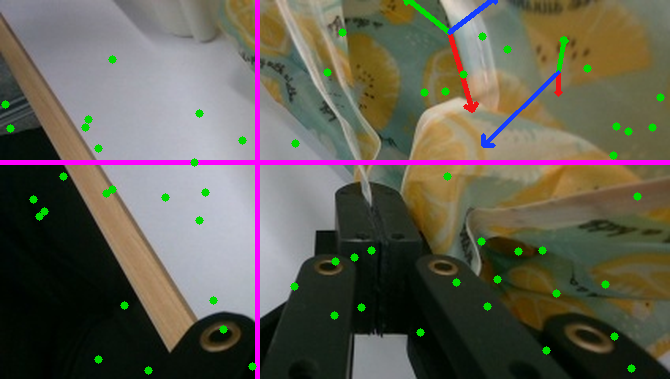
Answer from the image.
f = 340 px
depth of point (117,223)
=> Roughly 17.9 cm.
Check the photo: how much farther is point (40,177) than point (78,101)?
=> Point (40,177) is 7.8 cm farther back.
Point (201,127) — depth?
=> I'd estimate 20.0 cm.
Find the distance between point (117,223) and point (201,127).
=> They're about 6.8 cm apart.
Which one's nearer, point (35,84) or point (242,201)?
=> That would be point (242,201).
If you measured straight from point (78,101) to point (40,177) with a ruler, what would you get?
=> Somewhere around 12.8 cm.
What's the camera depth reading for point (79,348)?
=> It's roughly 22.9 cm from the lens.
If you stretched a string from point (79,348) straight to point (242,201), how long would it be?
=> Around 17.0 cm, point to point.
